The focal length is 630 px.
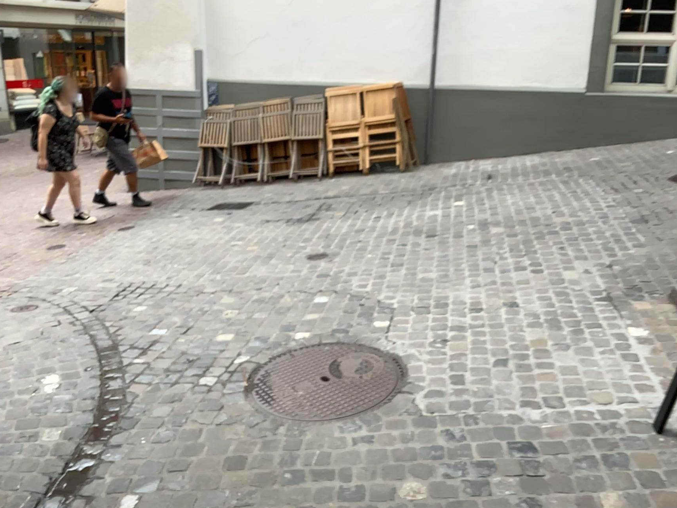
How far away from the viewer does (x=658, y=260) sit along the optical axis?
150 inches

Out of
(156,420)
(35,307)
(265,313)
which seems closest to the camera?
(156,420)

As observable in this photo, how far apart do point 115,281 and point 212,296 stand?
92cm

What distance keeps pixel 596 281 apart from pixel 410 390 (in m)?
1.56

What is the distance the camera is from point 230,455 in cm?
240

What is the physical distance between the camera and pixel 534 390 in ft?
8.65

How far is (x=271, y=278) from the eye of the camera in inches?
170

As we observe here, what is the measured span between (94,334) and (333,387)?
156 cm

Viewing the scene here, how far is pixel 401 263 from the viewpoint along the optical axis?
4303 millimetres

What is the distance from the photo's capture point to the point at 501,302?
11.6ft

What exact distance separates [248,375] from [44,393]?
911mm

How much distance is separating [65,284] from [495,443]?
11.2 ft

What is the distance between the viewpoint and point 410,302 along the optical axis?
144 inches

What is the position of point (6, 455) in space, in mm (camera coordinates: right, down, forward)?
(-1259, 763, 2408)

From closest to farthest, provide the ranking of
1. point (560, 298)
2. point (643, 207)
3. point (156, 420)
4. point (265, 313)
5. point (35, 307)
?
point (156, 420), point (560, 298), point (265, 313), point (35, 307), point (643, 207)

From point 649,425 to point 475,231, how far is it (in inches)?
99.5

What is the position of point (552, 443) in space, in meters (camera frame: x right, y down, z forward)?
(0.77, 0.69, 2.29)

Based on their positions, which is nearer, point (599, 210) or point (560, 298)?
point (560, 298)

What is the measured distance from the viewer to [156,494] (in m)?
2.22

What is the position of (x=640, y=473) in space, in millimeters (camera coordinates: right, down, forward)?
(1009, 732, 2112)

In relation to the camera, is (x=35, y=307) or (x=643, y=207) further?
(x=643, y=207)

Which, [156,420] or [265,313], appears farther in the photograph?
[265,313]

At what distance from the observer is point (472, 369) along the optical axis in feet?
9.34
